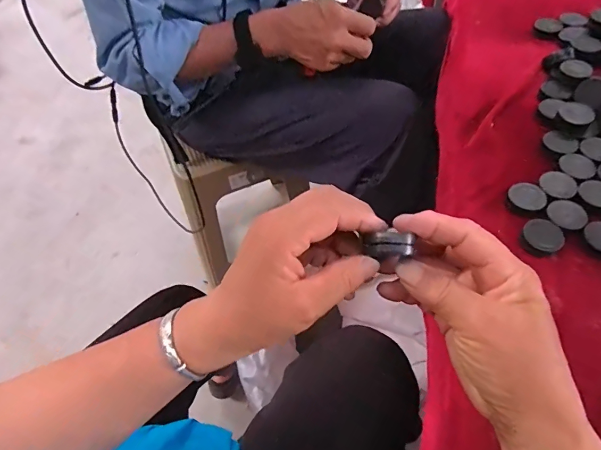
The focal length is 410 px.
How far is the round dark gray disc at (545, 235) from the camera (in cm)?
35.9
